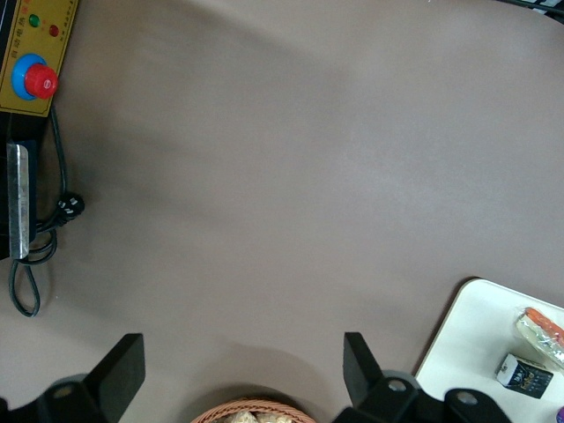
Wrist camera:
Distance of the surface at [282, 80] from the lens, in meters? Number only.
0.486
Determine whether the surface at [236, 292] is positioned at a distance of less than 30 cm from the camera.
No
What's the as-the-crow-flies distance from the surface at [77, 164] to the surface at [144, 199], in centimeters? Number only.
11.5
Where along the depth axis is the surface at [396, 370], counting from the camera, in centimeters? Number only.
56.8
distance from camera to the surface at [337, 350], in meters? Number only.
0.564
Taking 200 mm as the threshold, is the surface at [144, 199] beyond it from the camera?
Yes
